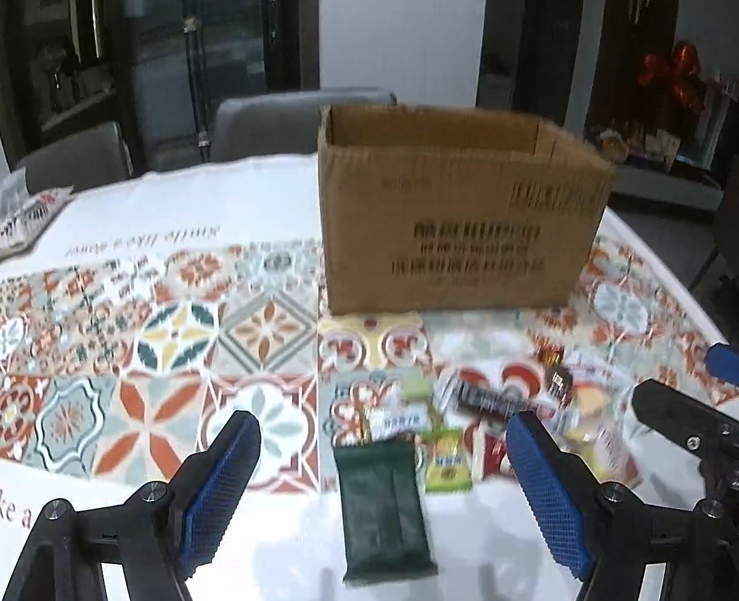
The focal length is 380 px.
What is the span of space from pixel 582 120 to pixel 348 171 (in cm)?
262.4

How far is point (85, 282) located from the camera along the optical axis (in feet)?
1.261

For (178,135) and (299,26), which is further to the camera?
(178,135)

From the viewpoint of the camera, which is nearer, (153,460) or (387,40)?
(153,460)

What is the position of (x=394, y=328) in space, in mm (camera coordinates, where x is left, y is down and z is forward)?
(-21, 24, 326)

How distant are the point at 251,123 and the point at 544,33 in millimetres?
2971

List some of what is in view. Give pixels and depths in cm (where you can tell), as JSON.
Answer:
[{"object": "bag", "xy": [28, 217]}, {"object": "dark green packet", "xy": [384, 513], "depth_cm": 19.8}, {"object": "open cardboard box", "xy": [462, 217], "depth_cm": 26.9}]

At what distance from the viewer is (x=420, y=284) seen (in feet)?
1.026

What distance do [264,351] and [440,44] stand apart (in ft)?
4.363

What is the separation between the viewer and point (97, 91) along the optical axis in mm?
2162

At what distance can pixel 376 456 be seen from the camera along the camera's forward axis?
0.746 ft

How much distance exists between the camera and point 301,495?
21.5cm

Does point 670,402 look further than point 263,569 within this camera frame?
No

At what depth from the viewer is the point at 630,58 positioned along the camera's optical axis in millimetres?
1659

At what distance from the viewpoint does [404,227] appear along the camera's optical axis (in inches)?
10.78

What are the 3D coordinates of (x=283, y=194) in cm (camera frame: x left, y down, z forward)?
(12.5, -15.4, 52.6)

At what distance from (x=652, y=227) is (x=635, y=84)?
3.346 ft

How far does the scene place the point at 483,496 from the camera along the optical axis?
21.2 centimetres
